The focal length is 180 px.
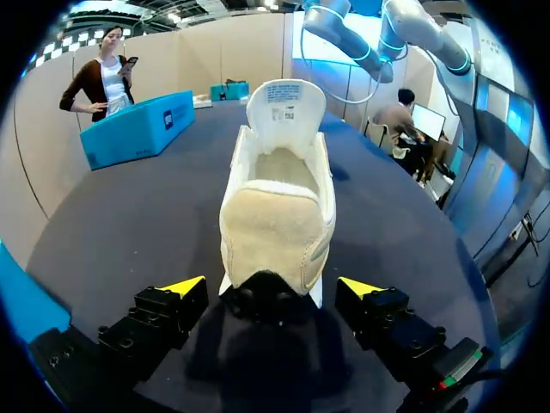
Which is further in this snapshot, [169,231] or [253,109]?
[169,231]

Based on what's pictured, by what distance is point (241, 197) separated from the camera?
7.8 cm

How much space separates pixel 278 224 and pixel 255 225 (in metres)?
0.010

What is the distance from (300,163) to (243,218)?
0.124m

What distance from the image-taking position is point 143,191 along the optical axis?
271 millimetres

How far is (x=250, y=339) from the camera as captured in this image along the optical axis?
125 mm

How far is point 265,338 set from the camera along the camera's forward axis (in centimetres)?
12.7

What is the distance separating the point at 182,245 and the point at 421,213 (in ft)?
1.276

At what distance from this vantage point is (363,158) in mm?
400

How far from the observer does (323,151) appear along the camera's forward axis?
0.147 metres

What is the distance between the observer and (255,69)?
1.768m

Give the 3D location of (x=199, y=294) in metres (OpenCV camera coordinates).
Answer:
(-0.043, 0.049, 0.092)

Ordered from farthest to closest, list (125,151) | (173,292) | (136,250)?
1. (125,151)
2. (136,250)
3. (173,292)

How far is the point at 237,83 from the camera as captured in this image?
1.349 meters

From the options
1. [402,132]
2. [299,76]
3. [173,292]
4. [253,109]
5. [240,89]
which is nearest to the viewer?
[173,292]

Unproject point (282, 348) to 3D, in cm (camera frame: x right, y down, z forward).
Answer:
(0.7, 11.6, 12.0)

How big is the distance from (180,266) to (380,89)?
2.421 meters

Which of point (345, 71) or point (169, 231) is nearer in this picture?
point (169, 231)

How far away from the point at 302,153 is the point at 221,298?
164mm

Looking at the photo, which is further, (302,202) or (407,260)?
(407,260)

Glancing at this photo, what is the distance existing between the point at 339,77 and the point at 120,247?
2.289 m

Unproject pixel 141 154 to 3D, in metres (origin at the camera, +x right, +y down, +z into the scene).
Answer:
(-0.347, -0.148, 0.369)

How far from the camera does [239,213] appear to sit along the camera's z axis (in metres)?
0.080
